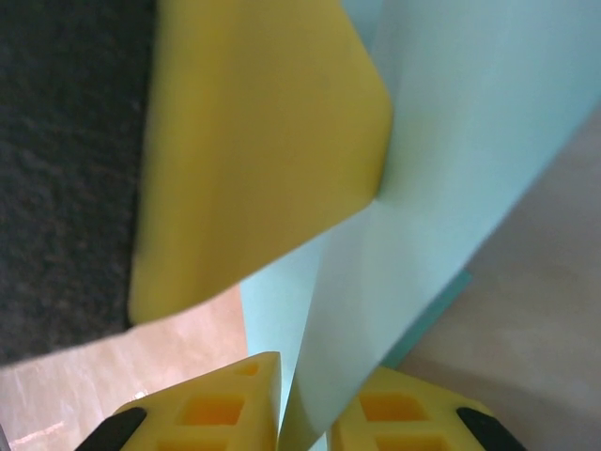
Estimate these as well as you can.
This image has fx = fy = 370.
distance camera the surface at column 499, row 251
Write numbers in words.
Seven centimetres.
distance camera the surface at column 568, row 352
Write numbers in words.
Seven centimetres.
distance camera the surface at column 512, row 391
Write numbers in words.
Seven centimetres.
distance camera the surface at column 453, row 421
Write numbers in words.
Six centimetres.
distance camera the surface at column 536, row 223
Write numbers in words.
Seven centimetres.
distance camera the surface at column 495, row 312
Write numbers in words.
Seven centimetres.
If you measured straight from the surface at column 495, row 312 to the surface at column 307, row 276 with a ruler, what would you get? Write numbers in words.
Five centimetres.
